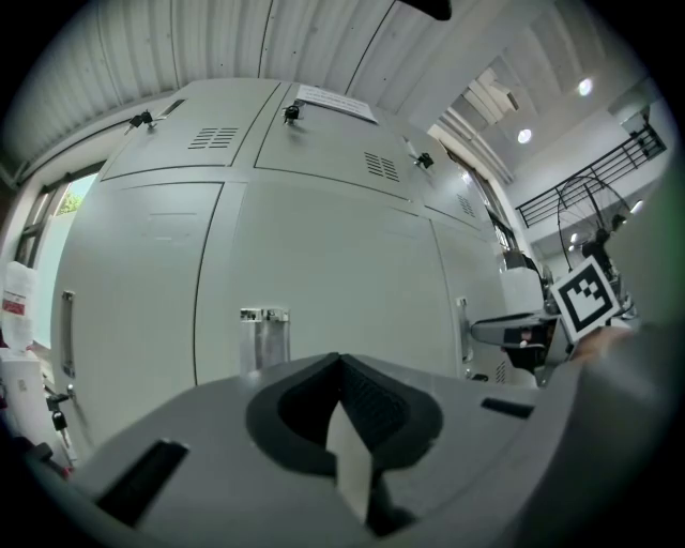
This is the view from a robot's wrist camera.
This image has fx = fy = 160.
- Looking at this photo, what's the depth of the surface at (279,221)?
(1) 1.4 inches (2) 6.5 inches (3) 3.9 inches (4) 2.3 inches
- 2
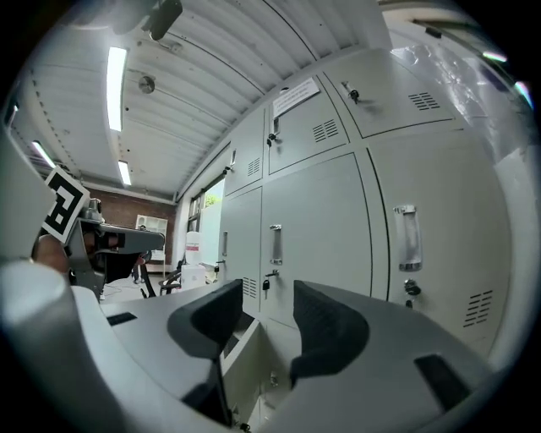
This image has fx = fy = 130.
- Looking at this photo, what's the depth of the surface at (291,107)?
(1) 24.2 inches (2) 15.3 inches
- 2
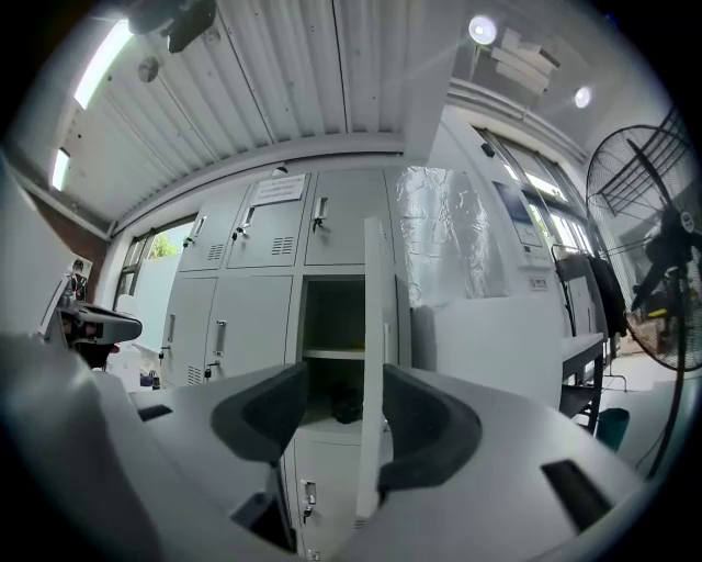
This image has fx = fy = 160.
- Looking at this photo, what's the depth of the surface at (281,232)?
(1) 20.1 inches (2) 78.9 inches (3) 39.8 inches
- 1
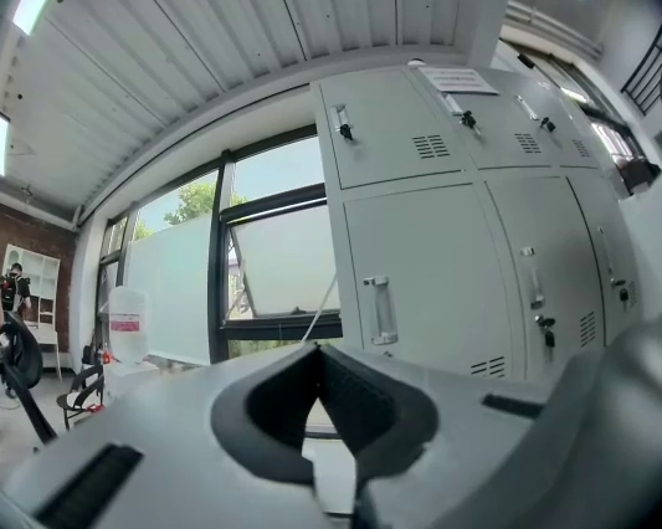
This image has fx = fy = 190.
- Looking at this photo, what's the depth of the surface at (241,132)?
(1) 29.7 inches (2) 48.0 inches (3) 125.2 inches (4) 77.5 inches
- 2
